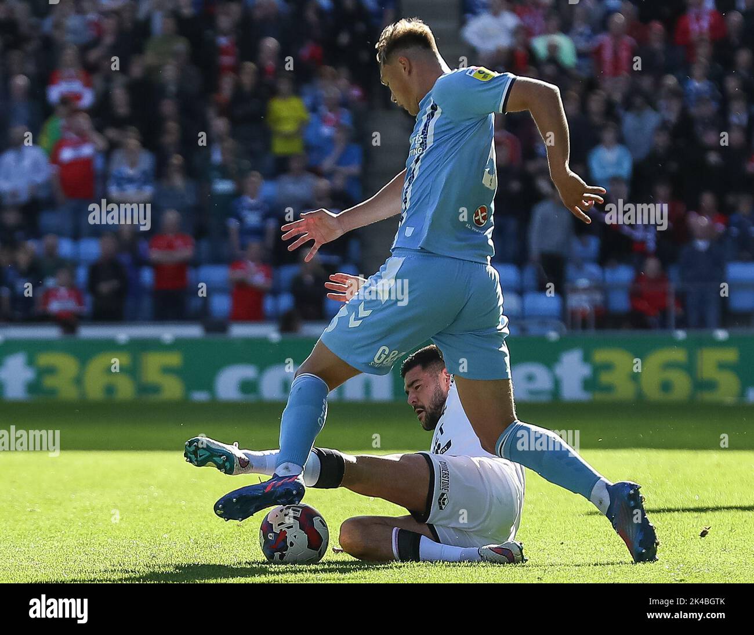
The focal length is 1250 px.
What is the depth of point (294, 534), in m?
5.016
